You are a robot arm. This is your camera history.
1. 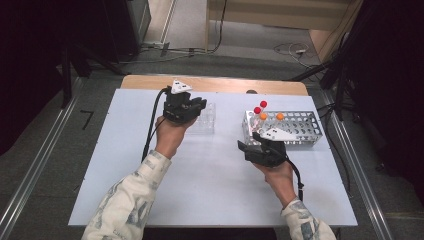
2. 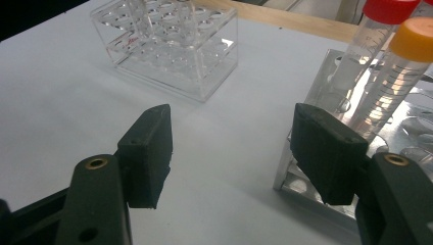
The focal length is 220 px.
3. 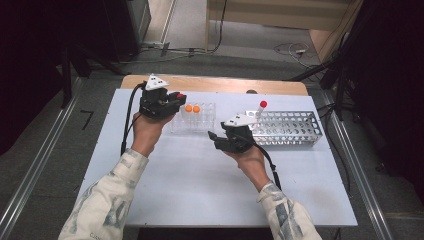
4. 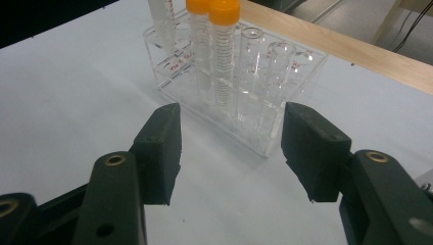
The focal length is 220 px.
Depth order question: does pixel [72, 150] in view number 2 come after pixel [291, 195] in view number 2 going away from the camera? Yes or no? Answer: yes
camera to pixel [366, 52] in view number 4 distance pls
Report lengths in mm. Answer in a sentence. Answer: Pixel [366, 52] in view number 4 is at a depth of 346 mm.
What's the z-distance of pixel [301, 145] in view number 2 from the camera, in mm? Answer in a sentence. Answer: The z-distance from the camera to pixel [301, 145] in view number 2 is 94 mm.
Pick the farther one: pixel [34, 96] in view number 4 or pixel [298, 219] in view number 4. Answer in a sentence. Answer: Of pixel [34, 96] in view number 4 and pixel [298, 219] in view number 4, the one with the larger depth is pixel [34, 96] in view number 4.
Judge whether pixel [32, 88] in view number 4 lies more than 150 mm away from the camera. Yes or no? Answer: yes
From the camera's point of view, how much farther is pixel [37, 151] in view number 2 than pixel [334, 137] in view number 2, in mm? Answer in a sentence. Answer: Behind pixel [334, 137] in view number 2, at a greater camera distance, sits pixel [37, 151] in view number 2, by 151 mm.
